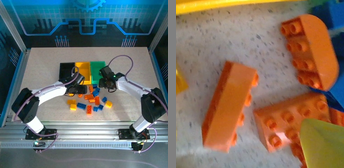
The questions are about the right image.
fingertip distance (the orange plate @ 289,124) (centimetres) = 7.4
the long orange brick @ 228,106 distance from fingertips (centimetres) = 3.3
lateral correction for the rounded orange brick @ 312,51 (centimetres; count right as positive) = 5.8
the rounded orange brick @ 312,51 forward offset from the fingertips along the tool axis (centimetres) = 6.0
